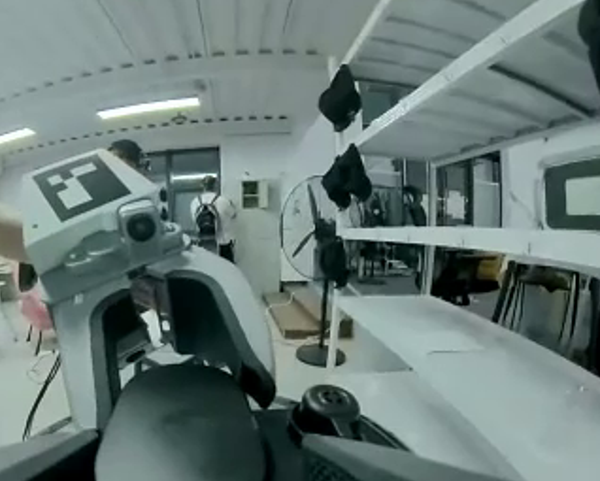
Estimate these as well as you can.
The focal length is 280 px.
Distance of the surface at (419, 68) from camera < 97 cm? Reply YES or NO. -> NO.
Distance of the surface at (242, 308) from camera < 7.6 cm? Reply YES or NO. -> NO.
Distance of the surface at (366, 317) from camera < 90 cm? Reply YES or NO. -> NO.
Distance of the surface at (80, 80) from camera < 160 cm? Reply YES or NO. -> NO.
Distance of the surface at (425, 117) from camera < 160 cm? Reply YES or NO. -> YES.
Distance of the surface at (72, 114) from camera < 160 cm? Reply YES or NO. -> NO.
